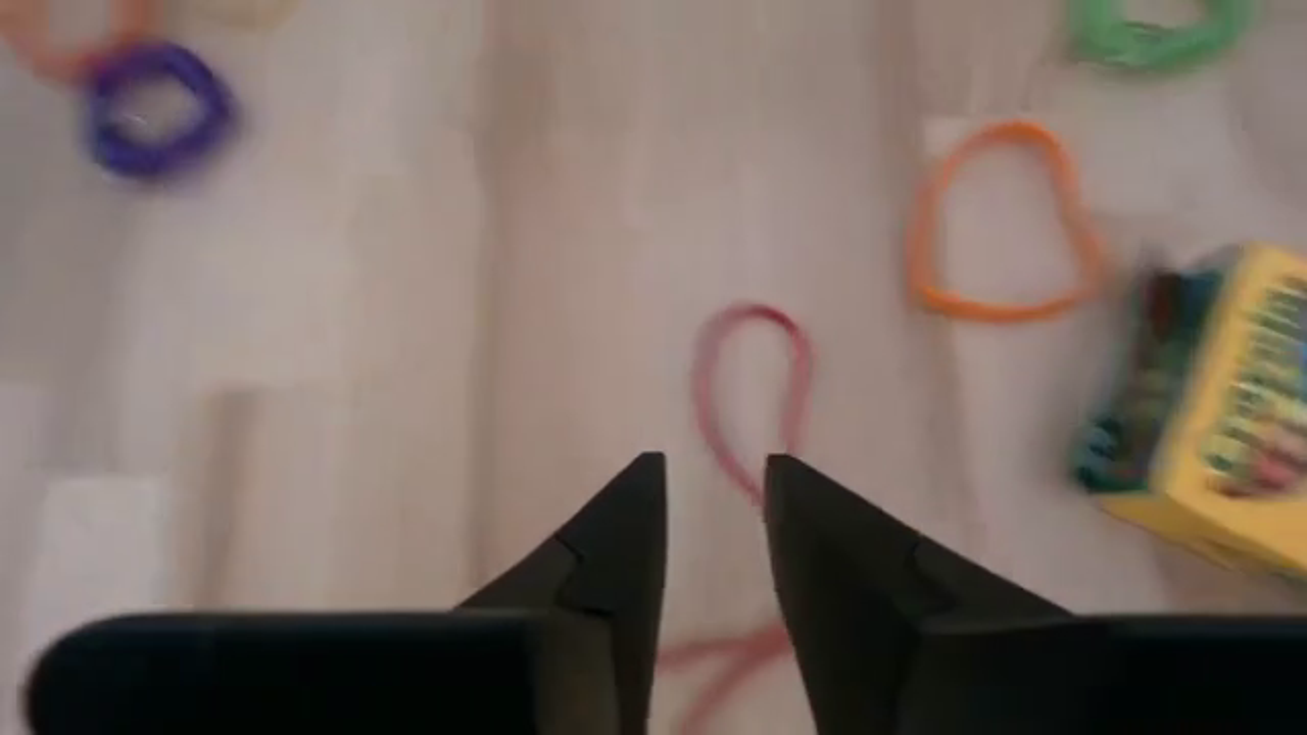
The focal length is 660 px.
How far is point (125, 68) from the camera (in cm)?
22.5
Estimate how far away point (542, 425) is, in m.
0.192
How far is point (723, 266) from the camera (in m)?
0.199
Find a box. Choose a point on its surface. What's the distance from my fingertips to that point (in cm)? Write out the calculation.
Where the fingertips would meet: at (720, 488), depth ≈ 11.0 cm
Box: at (1191, 448), depth ≈ 15.1 cm
Ahead = object depth - fingertip depth = 15.1 - 11.0 = 4.1 cm
Right of the fingertips ≈ 11.3 cm
Down from the fingertips ≈ -0.2 cm
Total distance = √(ahead² + right² + down²) = √(4.1² + 11.3² + (-0.2)²) = 12.0 cm
